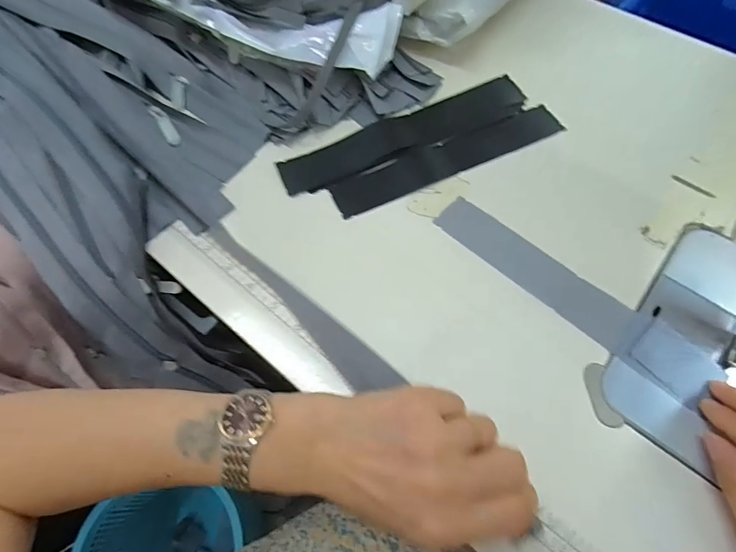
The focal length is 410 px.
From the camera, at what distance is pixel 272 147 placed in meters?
0.372

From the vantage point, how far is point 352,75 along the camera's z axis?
0.383 metres

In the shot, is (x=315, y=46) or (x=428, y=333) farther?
(x=315, y=46)

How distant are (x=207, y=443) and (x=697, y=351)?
32.3cm

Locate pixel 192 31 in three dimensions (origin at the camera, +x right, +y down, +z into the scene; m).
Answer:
(-0.175, -0.244, 0.403)

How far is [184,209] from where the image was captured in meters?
0.341

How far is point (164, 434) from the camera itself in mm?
231

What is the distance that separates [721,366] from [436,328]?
193mm

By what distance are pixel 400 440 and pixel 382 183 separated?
0.222 m

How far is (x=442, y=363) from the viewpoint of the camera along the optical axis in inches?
11.87

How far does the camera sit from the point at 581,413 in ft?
0.875

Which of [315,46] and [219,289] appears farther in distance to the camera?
[315,46]

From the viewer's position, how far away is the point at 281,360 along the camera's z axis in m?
0.348

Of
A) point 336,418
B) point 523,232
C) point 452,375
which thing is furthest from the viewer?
point 523,232

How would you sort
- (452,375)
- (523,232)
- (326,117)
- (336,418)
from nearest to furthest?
(336,418) < (452,375) < (523,232) < (326,117)

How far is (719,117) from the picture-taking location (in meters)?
0.373

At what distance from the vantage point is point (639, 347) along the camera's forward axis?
0.924ft

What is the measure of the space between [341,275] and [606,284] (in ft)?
0.667

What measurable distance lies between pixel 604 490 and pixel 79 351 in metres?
0.449

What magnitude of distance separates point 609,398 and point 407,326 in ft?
0.476

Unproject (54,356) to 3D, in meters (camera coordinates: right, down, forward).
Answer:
(-0.281, 0.072, 0.368)

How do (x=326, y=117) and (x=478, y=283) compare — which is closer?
(x=478, y=283)

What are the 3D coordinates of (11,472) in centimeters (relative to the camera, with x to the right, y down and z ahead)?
(-17.8, 9.8, 20.6)
